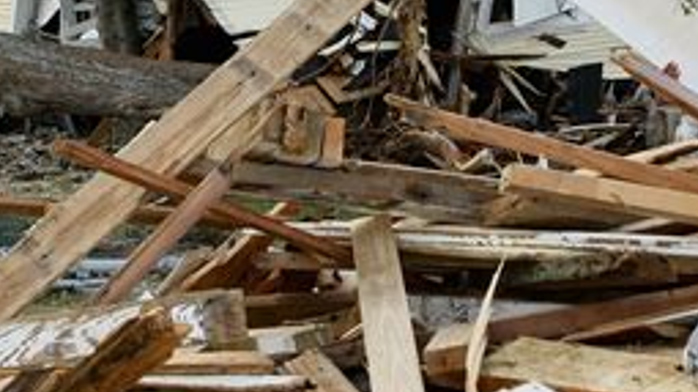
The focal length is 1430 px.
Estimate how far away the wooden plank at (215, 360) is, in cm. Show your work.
Edges: (164, 363), (275, 363)
True size ≈ 22.0 cm
Size in the image = 275 - 164 = 111 px
Depth = focal length · true size / size in the image = 1430 · 22.0 / 111 = 283.4 cm
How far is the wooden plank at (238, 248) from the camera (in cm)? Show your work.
Edges: (198, 290), (291, 202)
True size ≈ 31.0 cm
Size in the image = √((291 - 198)² + (290 - 202)²) = 128 px
Depth = focal length · true size / size in the image = 1430 · 31.0 / 128 = 346.3 cm
